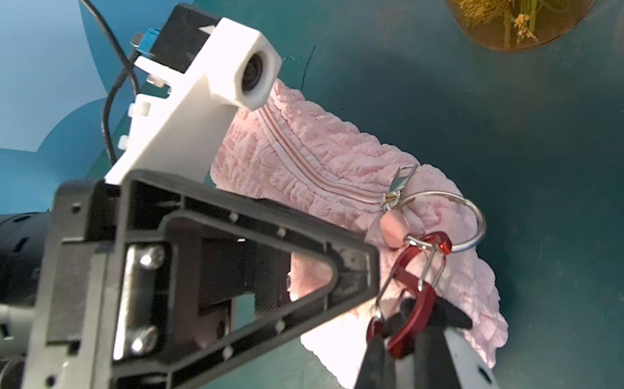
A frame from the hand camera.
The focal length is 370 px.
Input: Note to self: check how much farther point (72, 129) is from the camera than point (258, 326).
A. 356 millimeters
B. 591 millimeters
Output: B. 591 millimeters
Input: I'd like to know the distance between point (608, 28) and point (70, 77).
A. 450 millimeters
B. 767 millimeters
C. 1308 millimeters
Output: B. 767 millimeters
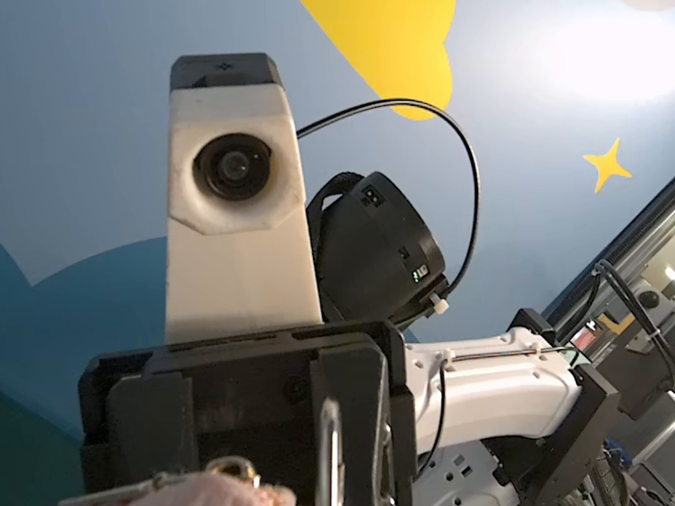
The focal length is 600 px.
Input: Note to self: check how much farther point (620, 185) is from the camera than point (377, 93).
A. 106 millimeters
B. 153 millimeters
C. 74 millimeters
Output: A. 106 millimeters
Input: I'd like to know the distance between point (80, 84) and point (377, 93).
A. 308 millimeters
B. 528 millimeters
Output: A. 308 millimeters
